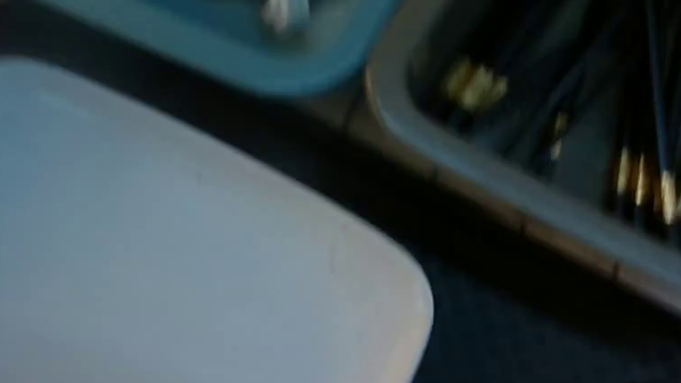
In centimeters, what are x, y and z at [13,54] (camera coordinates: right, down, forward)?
(-14.2, -6.0, 35.5)

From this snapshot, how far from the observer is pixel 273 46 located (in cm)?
36.8

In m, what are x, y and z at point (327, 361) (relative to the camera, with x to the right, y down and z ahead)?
(-0.006, 0.073, 0.343)

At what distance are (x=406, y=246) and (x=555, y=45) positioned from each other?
119 millimetres

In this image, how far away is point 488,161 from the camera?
0.946 ft

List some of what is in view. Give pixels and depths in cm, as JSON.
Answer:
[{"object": "tray", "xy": [511, 332], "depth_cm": 35.8}]

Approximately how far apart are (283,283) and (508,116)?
12.8 cm

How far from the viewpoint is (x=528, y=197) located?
0.936ft

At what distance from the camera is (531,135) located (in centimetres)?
37.7

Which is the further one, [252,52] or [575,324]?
[575,324]

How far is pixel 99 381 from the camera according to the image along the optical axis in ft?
1.106

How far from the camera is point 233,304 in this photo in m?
0.345

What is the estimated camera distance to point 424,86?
33.9 cm

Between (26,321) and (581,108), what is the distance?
26.4 centimetres

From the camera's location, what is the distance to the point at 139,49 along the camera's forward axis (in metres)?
0.362

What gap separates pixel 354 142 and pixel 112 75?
111mm

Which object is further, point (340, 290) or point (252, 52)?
point (340, 290)
